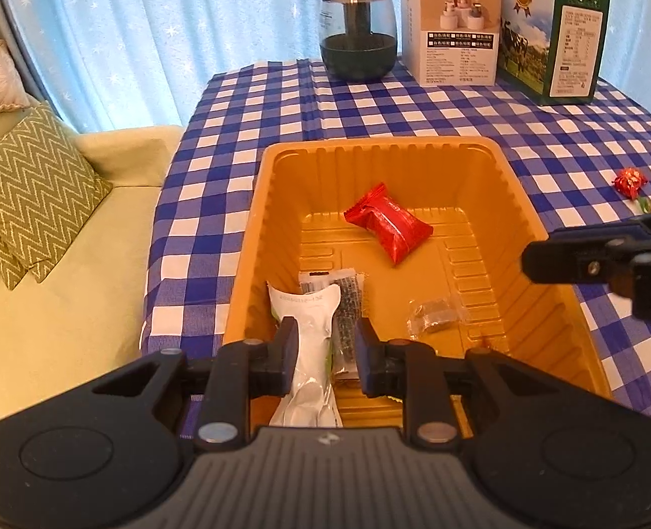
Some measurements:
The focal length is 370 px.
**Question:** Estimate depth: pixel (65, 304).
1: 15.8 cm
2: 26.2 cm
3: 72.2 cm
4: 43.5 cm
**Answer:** 3: 72.2 cm

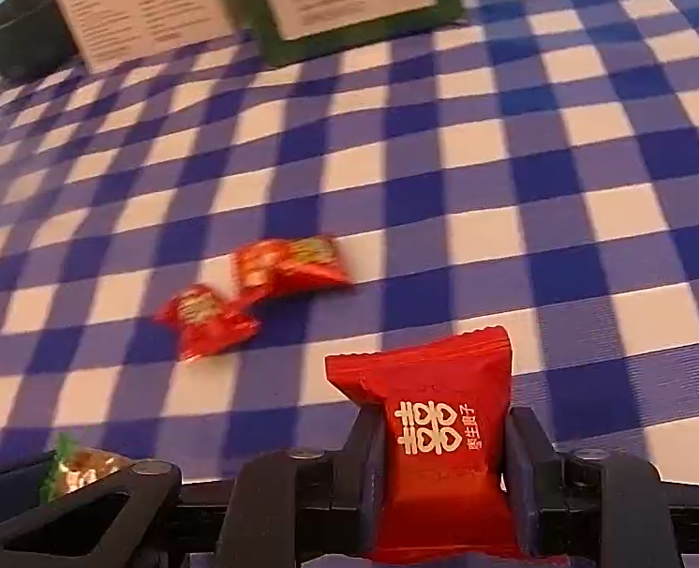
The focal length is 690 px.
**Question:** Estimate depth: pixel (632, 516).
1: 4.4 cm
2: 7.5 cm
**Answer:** 2: 7.5 cm

